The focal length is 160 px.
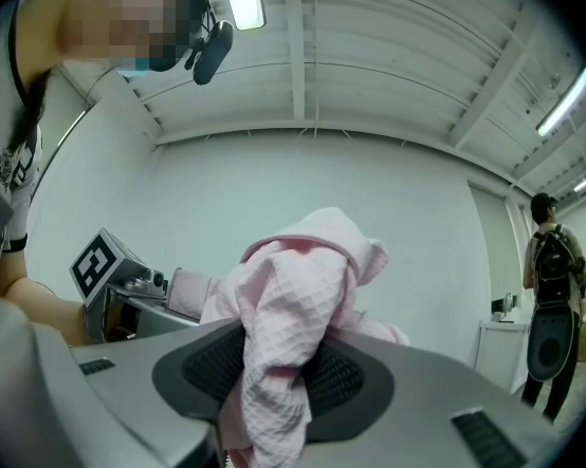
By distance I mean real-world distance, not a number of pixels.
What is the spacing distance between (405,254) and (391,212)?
0.393 metres

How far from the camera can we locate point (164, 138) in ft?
5.159

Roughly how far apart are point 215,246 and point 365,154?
178.9cm

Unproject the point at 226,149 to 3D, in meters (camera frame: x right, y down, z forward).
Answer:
(-0.756, -0.998, 1.650)

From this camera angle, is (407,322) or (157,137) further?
(157,137)

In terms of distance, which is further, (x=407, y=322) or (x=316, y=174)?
(x=316, y=174)

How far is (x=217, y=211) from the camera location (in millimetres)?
1418

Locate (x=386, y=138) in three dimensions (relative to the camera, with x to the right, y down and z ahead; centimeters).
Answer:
(114.8, -114.6, 165.4)

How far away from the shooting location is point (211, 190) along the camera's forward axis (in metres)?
1.492

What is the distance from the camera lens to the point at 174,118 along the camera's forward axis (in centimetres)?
146.7

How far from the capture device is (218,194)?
147.3 centimetres

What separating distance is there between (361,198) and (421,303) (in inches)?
42.64

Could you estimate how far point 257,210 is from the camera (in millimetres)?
1411

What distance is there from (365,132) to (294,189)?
3.943ft

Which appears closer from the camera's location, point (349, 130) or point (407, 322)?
point (407, 322)

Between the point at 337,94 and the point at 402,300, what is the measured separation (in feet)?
6.494

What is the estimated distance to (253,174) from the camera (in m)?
1.527

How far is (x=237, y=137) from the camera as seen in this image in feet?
5.572

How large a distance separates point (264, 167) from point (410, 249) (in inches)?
62.77

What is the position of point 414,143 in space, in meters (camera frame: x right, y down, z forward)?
(1.565, -1.156, 1.650)

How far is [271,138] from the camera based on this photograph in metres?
1.666
